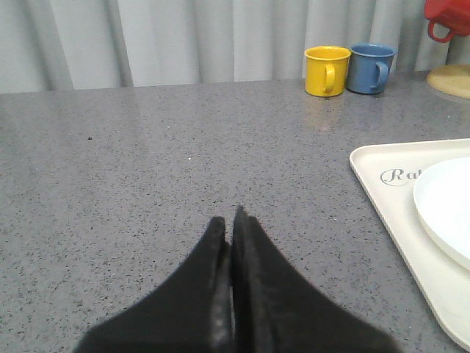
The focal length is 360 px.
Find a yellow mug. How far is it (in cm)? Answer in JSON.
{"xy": [327, 62], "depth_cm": 58.3}
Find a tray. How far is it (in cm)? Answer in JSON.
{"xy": [387, 169], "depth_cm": 42.3}
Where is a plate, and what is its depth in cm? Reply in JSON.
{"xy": [441, 191], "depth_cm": 37.5}
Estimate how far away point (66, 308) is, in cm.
28.6
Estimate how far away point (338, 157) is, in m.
0.46
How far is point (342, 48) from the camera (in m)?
0.62
